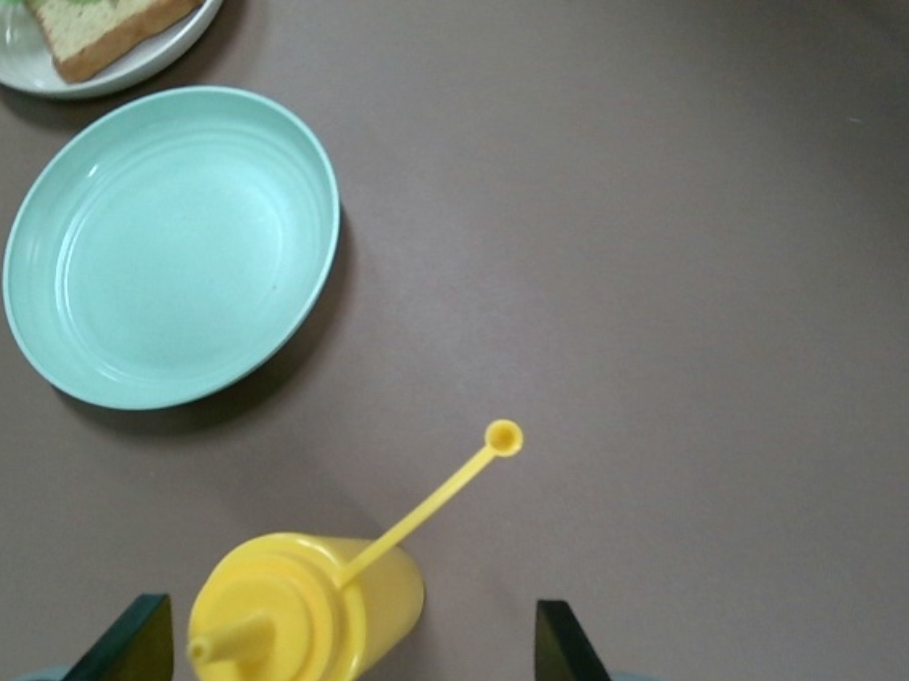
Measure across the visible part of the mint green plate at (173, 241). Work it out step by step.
Physical span ≈ 19.8 cm
Edge pixels: (43, 376), (299, 120)
Apparent span = √((299 − 43)² + (376 − 120)²) = 362 px
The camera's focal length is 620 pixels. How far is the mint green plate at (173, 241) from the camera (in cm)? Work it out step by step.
Depth = focal length × physical span / apparent span = 620 × 19.8 / 362 = 33.9 cm
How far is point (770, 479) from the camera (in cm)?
28.0
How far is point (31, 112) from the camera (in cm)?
42.3
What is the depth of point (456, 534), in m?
0.296
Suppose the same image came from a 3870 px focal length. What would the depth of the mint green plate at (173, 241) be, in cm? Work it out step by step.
Depth = focal length × physical span / apparent span = 3870 × 19.8 / 362 = 211.7 cm
